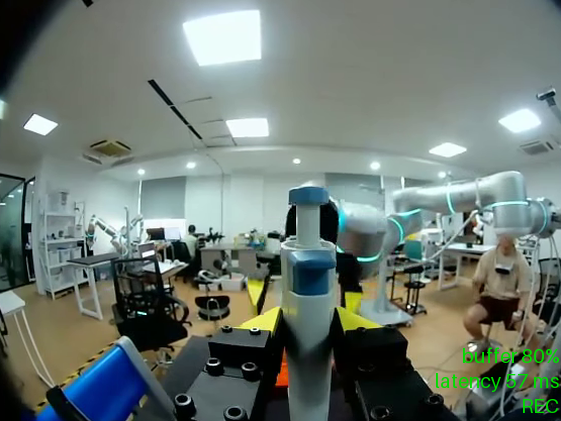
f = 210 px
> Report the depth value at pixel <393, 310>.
Roughly 2.13 m
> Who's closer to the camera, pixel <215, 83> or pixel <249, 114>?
Pixel <215, 83>
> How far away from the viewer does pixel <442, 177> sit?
Roughly 4.94 m
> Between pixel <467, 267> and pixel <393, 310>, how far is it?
Roughly 3.68 m
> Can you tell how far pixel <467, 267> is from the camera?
Roughly 3.73 m
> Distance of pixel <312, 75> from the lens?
Roughly 1.87 m
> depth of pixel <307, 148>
Roughly 3.86 m
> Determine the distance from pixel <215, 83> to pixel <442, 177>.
Roughly 6.17 m
